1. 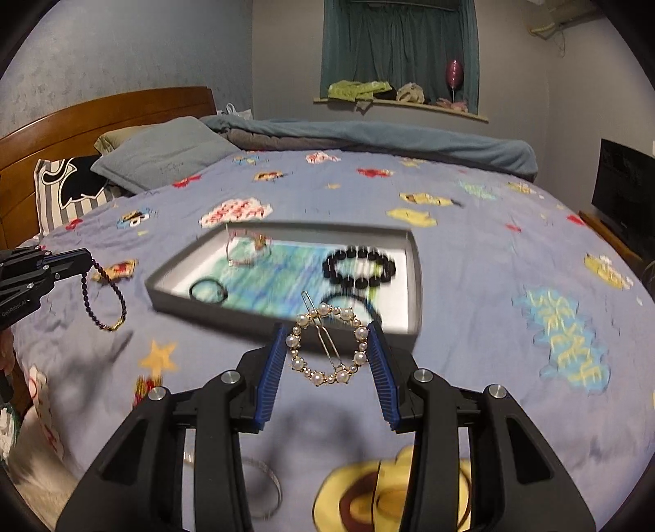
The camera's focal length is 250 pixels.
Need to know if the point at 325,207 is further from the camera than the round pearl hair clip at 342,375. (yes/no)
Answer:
yes
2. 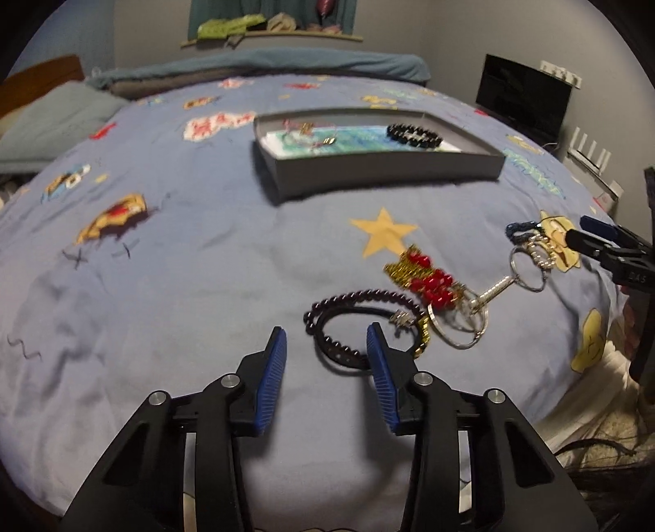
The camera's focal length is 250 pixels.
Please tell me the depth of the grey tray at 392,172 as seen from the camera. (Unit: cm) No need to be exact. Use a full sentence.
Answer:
Looking through the camera, the grey tray at 392,172 is about 21 cm away.
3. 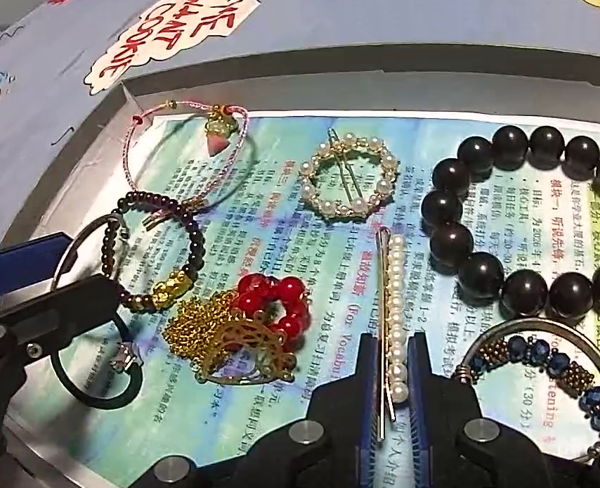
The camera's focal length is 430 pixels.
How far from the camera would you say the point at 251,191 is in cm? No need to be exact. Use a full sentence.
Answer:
Along the camera's viewing axis, the point at 251,191 is 19 cm out.
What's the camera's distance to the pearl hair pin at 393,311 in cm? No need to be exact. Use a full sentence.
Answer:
The depth of the pearl hair pin at 393,311 is 13 cm.
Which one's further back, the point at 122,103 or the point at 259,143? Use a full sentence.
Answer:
Of the point at 122,103 and the point at 259,143, the more remote from the camera is the point at 122,103.
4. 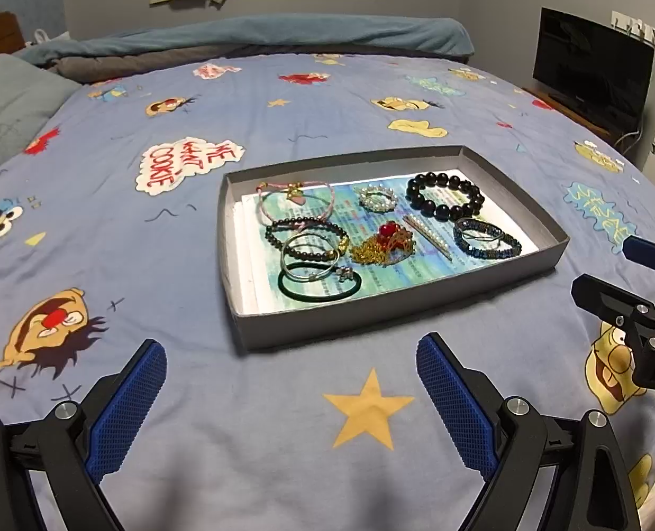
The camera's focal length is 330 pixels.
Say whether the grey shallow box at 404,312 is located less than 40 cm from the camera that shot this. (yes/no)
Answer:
yes
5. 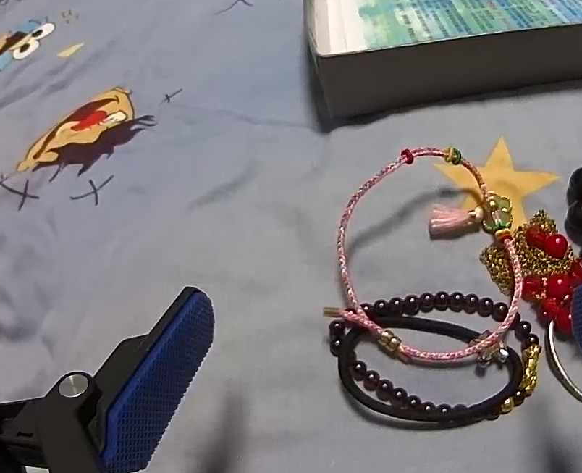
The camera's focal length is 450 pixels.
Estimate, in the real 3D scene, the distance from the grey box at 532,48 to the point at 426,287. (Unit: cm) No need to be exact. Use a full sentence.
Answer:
The vector from the grey box at 532,48 to the point at 426,287 has a length of 13 cm.
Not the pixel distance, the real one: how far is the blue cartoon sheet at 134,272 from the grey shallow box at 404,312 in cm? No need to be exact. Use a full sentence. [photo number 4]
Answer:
Measured in 3D, the distance from the blue cartoon sheet at 134,272 to the grey shallow box at 404,312 is 23 cm.
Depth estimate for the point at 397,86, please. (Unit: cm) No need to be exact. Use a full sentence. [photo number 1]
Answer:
Looking through the camera, the point at 397,86 is about 207 cm away.
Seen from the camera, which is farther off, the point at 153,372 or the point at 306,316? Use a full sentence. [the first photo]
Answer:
Of the point at 153,372 and the point at 306,316, the more remote from the camera is the point at 153,372.
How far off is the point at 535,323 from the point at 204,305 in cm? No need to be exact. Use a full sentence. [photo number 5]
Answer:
The straight-line distance between the point at 204,305 and the point at 535,323 is 12 cm.
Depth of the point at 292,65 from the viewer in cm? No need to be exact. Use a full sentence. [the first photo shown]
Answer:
Measured from the camera, the point at 292,65 is 182 cm away.
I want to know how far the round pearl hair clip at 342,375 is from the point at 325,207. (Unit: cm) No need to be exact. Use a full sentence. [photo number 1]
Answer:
The Euclidean distance from the round pearl hair clip at 342,375 to the point at 325,207 measures 43 cm.
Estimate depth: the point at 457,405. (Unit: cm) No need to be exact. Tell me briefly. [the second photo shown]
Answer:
The depth at the point at 457,405 is 6 cm.
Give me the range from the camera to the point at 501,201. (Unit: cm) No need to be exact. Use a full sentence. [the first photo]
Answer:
The camera is separated from the point at 501,201 by 55 cm.
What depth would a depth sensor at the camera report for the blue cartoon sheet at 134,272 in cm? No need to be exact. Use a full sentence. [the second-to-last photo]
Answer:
Looking through the camera, the blue cartoon sheet at 134,272 is about 25 cm away.
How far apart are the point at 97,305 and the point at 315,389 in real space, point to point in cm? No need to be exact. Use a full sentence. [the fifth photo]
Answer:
As the crow flies, the point at 97,305 to the point at 315,389 is 10 cm.
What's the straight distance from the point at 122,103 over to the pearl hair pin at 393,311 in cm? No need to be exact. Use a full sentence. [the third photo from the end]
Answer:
Going straight from the point at 122,103 to the pearl hair pin at 393,311 covers 20 cm.
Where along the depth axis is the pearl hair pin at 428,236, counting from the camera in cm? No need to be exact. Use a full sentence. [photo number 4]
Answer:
Seen from the camera, the pearl hair pin at 428,236 lies at a depth of 29 cm.
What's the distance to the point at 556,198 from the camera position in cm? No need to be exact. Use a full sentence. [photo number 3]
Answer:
Relative to the camera, the point at 556,198 sits at a depth of 14 cm.
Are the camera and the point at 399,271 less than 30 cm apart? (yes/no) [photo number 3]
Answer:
yes
